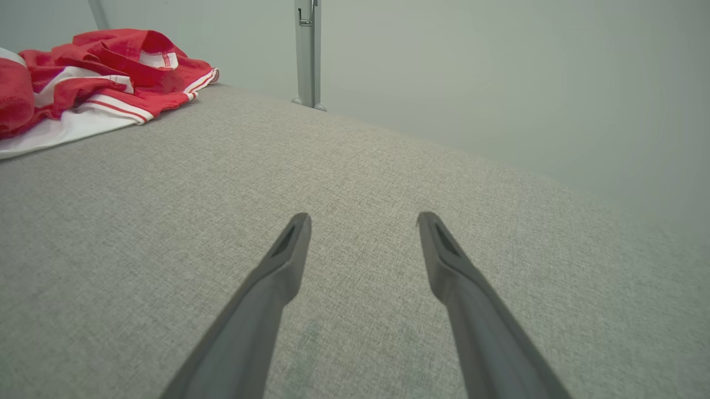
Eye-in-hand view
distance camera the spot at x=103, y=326 5.0 in
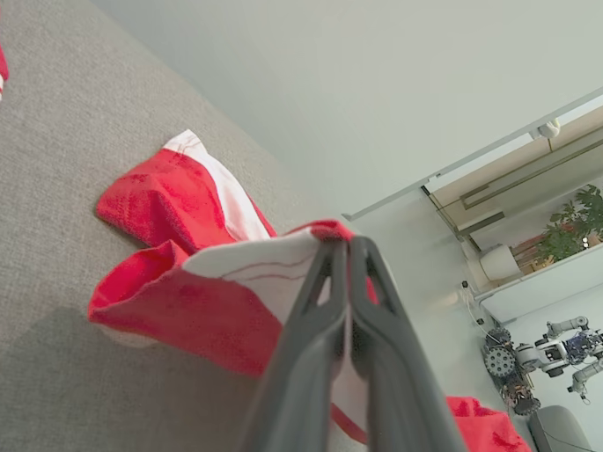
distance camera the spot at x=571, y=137 132.1 in
